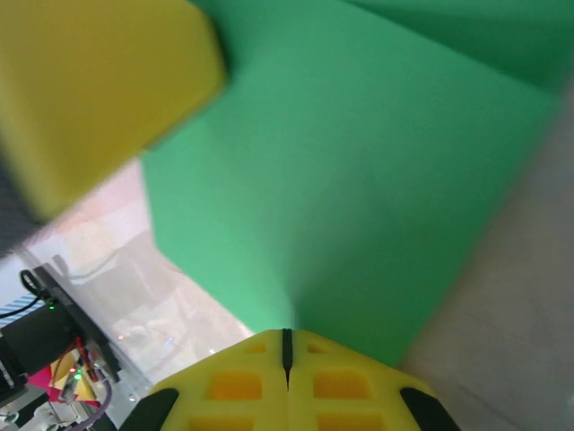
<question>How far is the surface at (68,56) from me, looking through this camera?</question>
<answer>Its depth is about 4.5 centimeters.</answer>
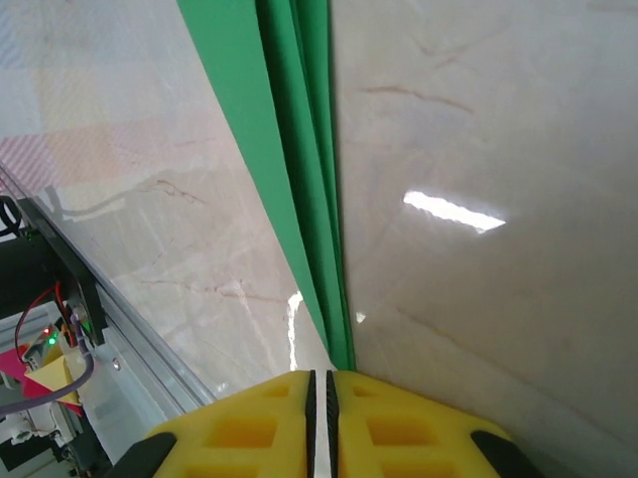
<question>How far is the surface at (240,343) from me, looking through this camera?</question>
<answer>Its depth is about 13.3 centimeters.</answer>
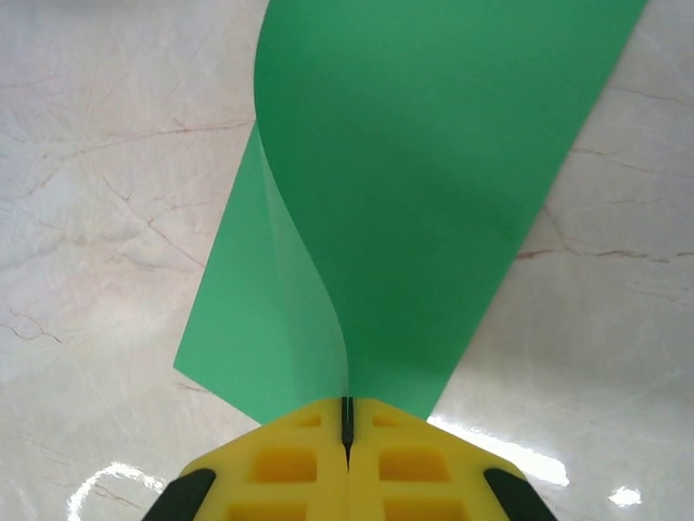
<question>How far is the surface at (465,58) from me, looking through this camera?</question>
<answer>Its depth is about 12.2 centimeters.</answer>
